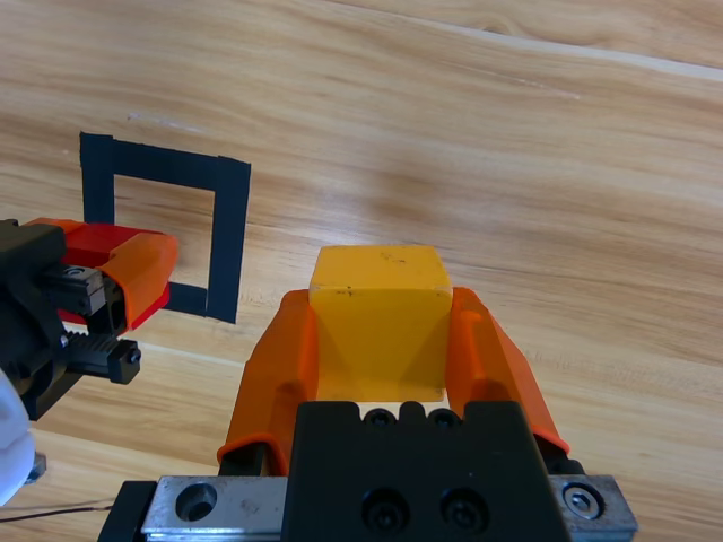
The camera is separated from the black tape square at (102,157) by 25.9 cm.
